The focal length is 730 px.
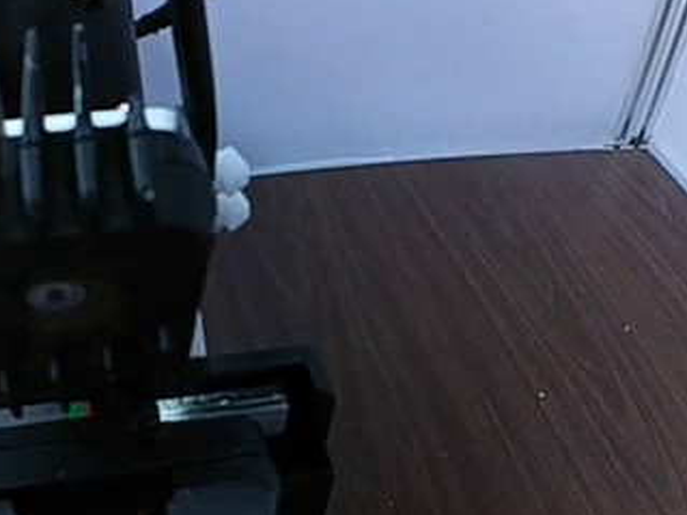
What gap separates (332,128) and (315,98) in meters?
0.04

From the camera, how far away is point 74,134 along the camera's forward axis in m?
0.07

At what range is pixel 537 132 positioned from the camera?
0.79 m

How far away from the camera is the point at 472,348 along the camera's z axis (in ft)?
1.67

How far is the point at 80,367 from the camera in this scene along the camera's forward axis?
9.3 cm

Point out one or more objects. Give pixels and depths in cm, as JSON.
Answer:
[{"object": "brown table", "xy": [591, 399], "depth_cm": 48.3}]

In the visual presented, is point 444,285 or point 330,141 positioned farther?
point 330,141

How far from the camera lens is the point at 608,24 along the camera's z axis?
0.72 m

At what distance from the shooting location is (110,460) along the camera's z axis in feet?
0.40

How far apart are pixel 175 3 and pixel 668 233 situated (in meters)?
0.65

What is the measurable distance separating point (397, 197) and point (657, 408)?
0.28m

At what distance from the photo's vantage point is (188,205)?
7.0cm

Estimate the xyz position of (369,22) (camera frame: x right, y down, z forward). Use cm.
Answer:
(2.4, -21.2, 63.8)

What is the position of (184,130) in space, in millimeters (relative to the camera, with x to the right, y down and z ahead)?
(-16, -13, 72)

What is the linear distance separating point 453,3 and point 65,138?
639 millimetres

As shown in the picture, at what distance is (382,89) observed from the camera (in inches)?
27.14

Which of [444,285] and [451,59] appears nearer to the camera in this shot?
[444,285]

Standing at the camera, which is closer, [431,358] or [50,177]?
[50,177]
